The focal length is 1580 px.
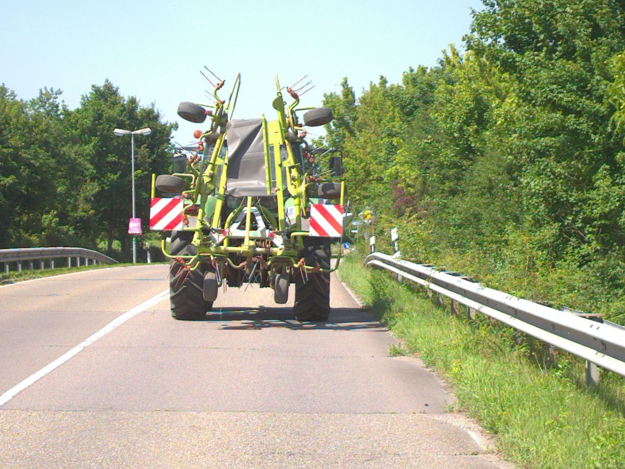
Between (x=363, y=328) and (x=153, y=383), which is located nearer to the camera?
(x=153, y=383)

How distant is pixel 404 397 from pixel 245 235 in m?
7.38

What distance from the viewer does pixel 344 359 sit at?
17.1 meters

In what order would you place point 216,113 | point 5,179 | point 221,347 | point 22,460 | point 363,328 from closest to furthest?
point 22,460 → point 221,347 → point 216,113 → point 363,328 → point 5,179

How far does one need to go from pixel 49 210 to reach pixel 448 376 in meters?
63.5

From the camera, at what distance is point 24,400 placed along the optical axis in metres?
12.9

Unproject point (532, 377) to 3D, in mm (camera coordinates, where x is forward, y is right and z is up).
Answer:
(13841, 1921, -1243)

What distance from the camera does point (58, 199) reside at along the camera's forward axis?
77711mm

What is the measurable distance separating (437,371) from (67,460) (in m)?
6.62

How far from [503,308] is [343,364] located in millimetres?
1791

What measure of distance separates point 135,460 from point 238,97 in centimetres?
1138

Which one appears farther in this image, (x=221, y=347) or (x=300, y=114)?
(x=300, y=114)

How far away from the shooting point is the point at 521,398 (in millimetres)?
11755

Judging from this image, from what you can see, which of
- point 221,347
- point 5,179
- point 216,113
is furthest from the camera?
point 5,179

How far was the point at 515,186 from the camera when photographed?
2569 cm

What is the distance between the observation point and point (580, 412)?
11246 mm

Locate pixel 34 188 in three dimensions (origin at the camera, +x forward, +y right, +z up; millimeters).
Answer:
(67846, -11998, 1957)

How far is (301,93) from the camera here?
69.0 ft

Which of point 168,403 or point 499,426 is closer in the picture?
point 499,426

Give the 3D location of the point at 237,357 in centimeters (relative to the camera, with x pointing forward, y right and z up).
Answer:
(1721, -81, -133)

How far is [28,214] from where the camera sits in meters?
70.5

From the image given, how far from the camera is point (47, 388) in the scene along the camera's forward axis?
45.2 feet

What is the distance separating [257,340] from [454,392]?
20.1 ft
